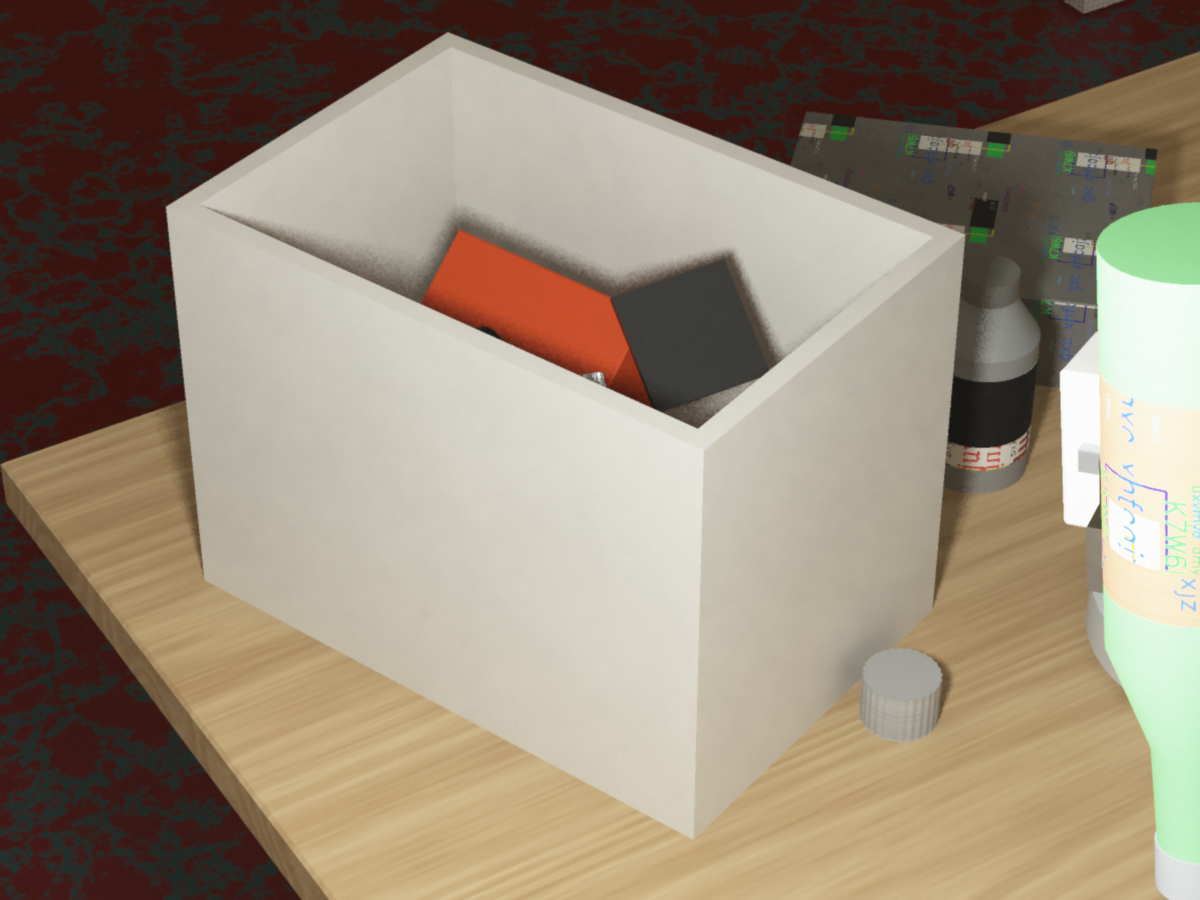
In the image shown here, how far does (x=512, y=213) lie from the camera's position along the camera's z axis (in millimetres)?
1518

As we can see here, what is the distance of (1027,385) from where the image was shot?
1530 millimetres

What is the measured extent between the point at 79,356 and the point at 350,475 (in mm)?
1793

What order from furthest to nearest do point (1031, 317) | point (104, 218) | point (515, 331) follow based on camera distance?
point (104, 218)
point (1031, 317)
point (515, 331)

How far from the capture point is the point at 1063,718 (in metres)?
1.424

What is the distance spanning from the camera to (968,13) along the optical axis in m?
3.697

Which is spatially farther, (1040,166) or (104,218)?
(104,218)

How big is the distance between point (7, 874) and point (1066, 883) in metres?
1.395

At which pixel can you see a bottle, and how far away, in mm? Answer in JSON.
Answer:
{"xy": [991, 379], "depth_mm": 1516}

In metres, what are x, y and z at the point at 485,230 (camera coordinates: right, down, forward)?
(-0.058, -0.111, 1.537)

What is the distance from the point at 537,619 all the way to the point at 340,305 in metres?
0.165

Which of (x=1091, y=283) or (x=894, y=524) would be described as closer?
(x=894, y=524)

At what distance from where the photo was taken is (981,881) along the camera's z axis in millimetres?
1339

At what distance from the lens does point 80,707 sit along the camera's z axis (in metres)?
2.697

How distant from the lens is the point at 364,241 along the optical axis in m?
1.488

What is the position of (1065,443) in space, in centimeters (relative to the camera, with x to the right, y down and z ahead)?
(15.9, -0.2, 103.2)

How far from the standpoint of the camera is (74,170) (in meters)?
3.410

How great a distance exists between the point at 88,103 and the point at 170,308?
443mm
